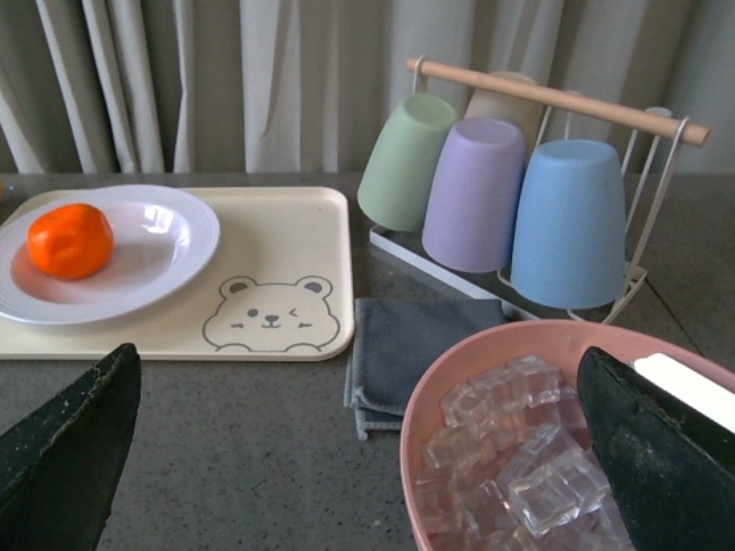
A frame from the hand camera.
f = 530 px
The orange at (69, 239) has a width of 73 mm.
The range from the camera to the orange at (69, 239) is 469 mm.
